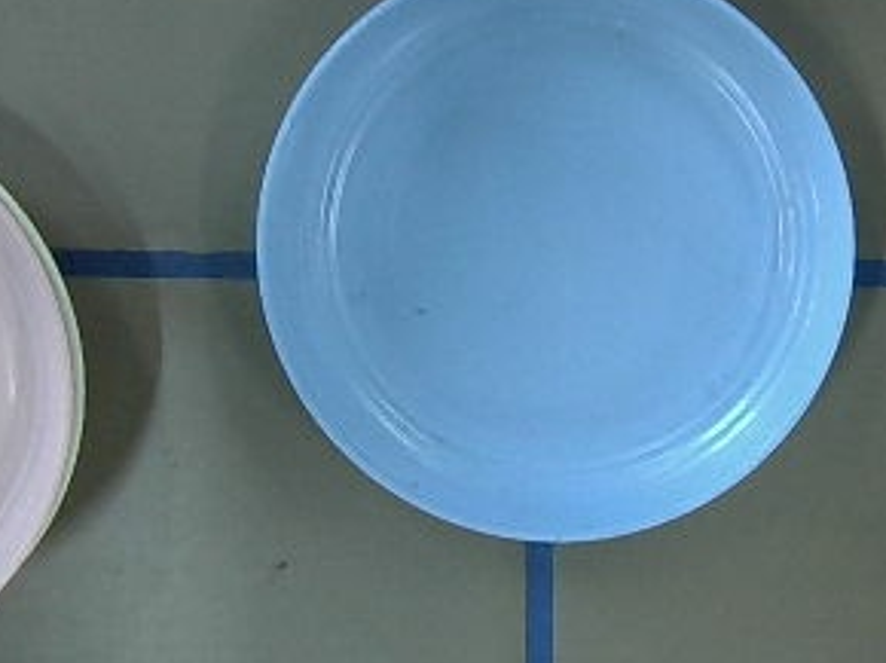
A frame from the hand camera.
> Give me the width of the blue plate at pixel (557, 233), please. Measure in meters. No need to be exact. Tell me briefly.
Looks like 0.20m.
